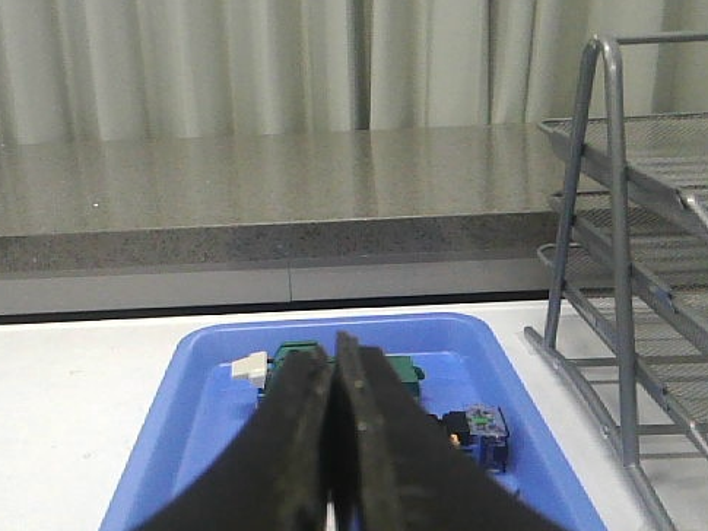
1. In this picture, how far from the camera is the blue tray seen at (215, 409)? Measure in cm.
~55.8 cm
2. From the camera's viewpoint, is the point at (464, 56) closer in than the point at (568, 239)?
No
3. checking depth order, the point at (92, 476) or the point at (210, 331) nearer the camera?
The point at (92, 476)
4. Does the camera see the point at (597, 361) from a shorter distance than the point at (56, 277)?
Yes
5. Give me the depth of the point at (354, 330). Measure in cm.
~63.1 cm
